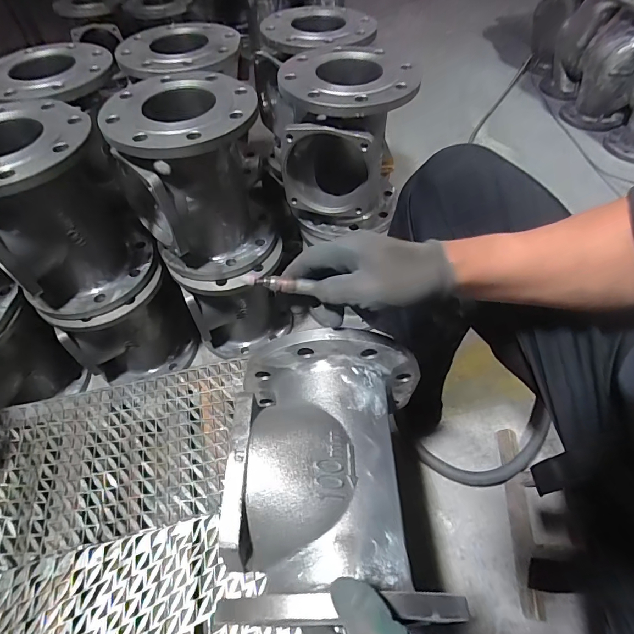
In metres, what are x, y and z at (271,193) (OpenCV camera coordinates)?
(-0.124, -0.334, 1.057)

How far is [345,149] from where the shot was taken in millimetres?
716

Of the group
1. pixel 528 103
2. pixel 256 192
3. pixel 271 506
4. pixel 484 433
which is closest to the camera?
pixel 271 506

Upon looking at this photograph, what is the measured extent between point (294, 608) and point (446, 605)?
112 mm

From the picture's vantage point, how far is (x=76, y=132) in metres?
0.503

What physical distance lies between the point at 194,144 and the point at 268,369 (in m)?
0.297

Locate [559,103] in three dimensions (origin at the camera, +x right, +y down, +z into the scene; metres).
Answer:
(0.946, -0.833, 1.524)

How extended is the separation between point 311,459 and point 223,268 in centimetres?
41.8

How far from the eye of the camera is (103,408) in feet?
1.979

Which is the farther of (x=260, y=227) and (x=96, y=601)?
(x=260, y=227)

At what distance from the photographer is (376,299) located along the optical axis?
1.109 ft

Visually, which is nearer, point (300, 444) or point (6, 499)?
point (300, 444)

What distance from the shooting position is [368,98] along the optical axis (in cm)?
54.3

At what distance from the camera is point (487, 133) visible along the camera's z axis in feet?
4.708

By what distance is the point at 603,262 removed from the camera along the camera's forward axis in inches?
13.48

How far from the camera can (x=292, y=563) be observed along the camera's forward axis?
33.1 centimetres

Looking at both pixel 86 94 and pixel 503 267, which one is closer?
pixel 503 267

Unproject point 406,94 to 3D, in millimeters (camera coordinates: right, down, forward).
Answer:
(128, -319, 560)

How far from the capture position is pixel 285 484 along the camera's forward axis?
336 mm

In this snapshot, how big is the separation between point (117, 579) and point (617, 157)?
1716mm

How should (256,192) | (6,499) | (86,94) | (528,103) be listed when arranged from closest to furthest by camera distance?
(6,499) < (86,94) < (256,192) < (528,103)

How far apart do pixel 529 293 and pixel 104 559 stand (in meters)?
0.569

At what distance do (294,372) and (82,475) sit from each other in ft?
1.151
